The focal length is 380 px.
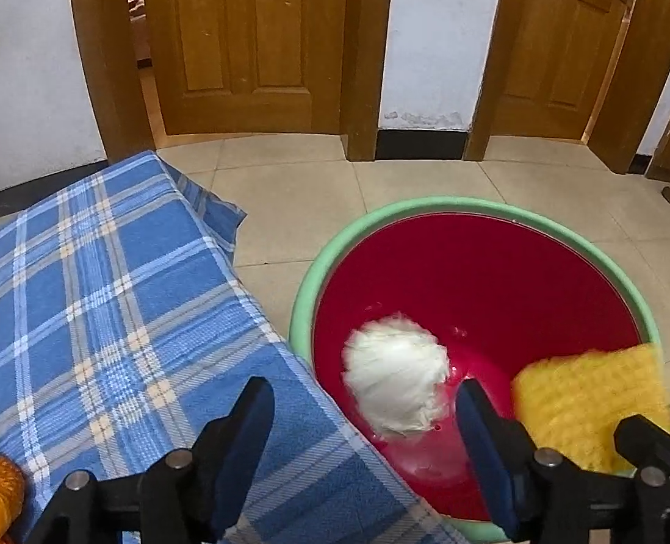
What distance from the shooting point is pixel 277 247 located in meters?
1.04

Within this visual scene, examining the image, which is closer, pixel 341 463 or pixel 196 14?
pixel 341 463

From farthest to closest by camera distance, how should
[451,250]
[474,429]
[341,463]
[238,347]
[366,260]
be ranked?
[451,250] → [366,260] → [238,347] → [341,463] → [474,429]

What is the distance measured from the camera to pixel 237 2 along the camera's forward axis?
106.7cm

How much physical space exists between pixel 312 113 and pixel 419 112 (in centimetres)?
42.8

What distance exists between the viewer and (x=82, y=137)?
106.3 centimetres

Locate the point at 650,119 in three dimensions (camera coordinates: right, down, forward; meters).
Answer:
(1.437, -0.743, 1.177)

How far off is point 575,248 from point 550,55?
1.56 metres

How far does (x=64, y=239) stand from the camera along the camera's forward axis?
0.775 feet

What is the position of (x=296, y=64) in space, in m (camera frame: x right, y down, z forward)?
(-0.158, -0.772, 1.242)

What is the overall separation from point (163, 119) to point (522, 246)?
5.193 ft

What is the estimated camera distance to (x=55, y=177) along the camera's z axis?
3.729ft

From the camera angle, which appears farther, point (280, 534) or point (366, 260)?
point (366, 260)

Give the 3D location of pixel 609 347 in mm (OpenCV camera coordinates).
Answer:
(204, 55, 223)

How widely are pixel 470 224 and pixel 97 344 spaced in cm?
27.4

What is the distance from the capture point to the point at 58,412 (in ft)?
0.48

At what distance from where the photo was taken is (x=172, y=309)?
7.65 inches

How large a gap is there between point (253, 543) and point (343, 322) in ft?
0.56

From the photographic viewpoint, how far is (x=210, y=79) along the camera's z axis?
4.260ft

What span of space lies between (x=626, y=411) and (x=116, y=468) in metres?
0.23

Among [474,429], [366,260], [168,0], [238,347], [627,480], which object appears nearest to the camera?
[627,480]

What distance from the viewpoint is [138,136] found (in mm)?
1216

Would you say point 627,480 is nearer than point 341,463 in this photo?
Yes
